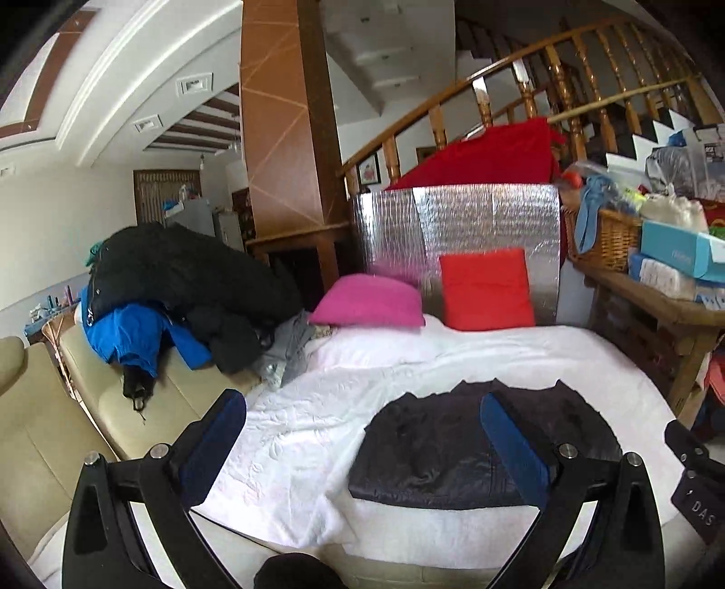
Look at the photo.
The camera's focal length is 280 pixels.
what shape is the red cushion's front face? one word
Square
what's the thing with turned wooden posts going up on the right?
a staircase railing
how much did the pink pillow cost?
can't tell from the photo
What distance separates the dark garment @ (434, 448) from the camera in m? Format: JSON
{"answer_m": 0.434}
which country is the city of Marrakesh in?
Marrakesh is in Morocco.
